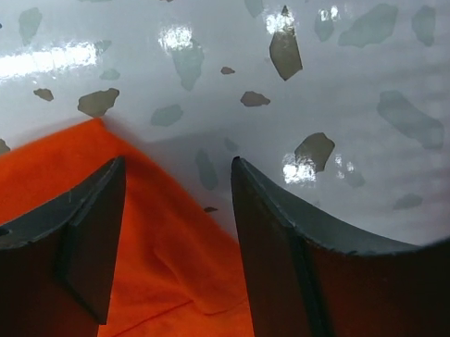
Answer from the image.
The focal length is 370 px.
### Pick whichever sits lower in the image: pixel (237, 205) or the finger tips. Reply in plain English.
In the image, pixel (237, 205) appears lower than the finger tips.

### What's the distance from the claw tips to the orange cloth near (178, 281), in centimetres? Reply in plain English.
Straight-line range from the fingertips to the orange cloth near (178, 281): 5.4 centimetres.

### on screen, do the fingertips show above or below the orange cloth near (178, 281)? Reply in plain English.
The fingertips appear above the orange cloth near (178, 281) in the picture.

